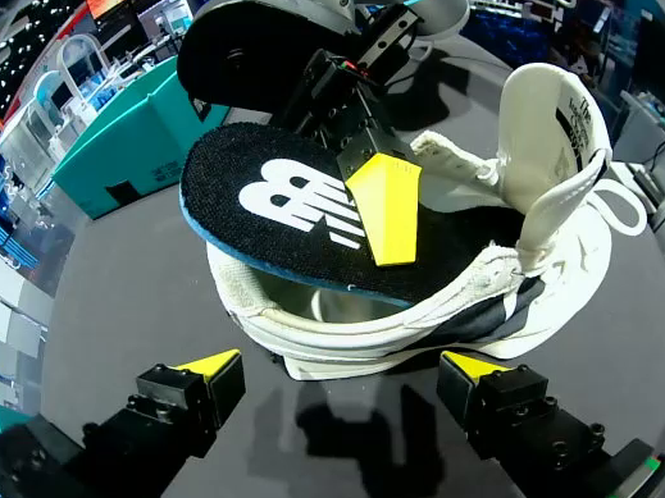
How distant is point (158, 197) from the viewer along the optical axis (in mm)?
347

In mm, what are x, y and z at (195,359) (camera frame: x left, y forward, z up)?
(123, 204, -95)

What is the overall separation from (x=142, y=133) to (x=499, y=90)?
0.554 metres

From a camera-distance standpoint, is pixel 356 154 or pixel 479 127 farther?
pixel 479 127

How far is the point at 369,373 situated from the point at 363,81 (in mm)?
175

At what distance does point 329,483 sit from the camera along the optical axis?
0.135m

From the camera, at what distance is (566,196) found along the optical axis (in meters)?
0.057

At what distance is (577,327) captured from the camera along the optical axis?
0.148 meters

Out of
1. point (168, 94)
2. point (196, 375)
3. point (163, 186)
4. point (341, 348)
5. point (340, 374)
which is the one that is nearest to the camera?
point (196, 375)

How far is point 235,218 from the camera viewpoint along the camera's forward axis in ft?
0.234

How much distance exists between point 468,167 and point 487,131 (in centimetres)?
24.0

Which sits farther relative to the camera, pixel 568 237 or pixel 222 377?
pixel 568 237

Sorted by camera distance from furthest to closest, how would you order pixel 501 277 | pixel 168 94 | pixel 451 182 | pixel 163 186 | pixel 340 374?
pixel 163 186, pixel 168 94, pixel 340 374, pixel 451 182, pixel 501 277

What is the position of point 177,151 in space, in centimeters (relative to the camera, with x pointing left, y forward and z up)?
(21.2, 30.8, 13.2)

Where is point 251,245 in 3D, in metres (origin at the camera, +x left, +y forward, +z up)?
(0.022, 0.070, 0.001)

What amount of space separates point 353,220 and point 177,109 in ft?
1.127

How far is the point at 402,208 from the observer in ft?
0.307

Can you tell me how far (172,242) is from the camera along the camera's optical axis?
0.286 metres

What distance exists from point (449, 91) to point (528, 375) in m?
0.434

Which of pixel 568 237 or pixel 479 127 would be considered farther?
pixel 479 127

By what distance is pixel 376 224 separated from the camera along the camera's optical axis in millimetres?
93

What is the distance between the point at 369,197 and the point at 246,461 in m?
0.203

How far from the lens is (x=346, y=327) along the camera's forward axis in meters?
0.112
